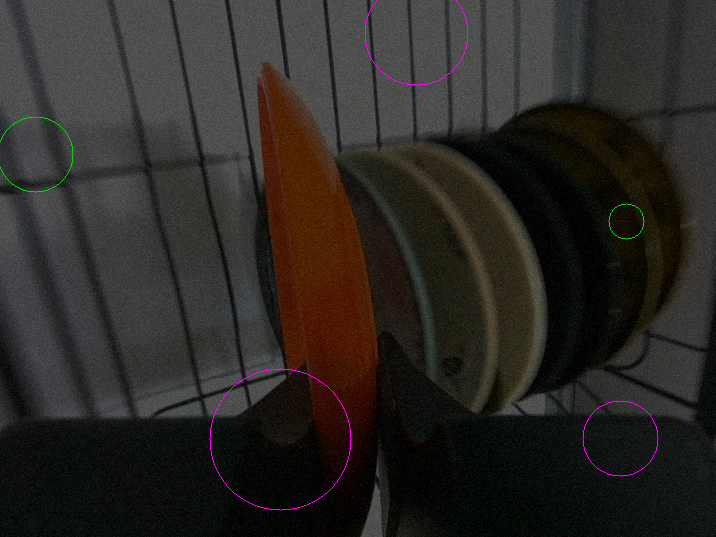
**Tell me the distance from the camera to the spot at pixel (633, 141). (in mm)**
217 millimeters, roughly.

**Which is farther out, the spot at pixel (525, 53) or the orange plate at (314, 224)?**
The spot at pixel (525, 53), it's more distant.

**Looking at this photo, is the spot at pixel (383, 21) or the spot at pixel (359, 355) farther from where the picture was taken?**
The more distant is the spot at pixel (383, 21).

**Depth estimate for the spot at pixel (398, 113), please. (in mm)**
About 284 millimeters from the camera.

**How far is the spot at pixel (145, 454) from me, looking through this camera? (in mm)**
It's roughly 32 millimeters from the lens.

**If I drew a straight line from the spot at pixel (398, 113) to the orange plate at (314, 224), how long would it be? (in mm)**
Looks like 225 millimeters.

